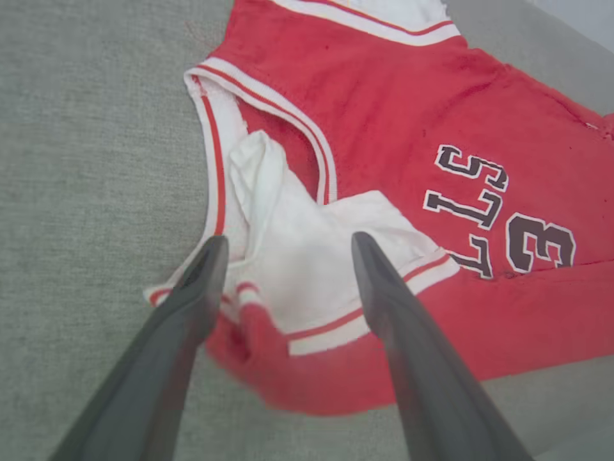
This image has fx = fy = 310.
**Am I right that the surface at (371, 118) is closer to the camera than the surface at (306, 337), or not? Yes or no?**
No

**What's the z-distance of the surface at (604, 315) from the camera?**
Roughly 10.2 in from the viewpoint.

**Which lies at a shorter distance from the camera: the surface at (584, 159) or the surface at (74, 440)?**
The surface at (74, 440) sits closer.

